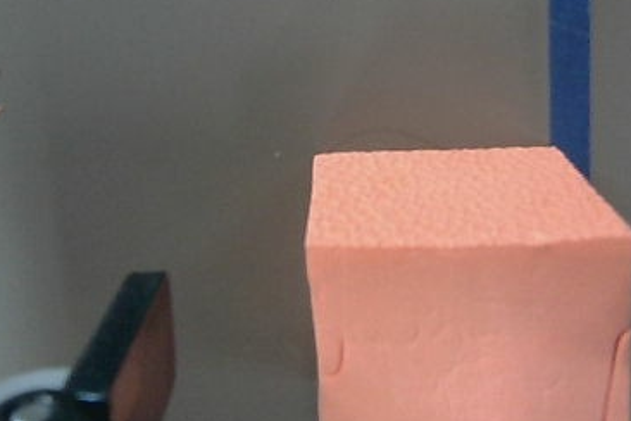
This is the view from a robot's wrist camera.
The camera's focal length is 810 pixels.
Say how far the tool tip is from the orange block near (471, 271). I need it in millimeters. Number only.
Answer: 23
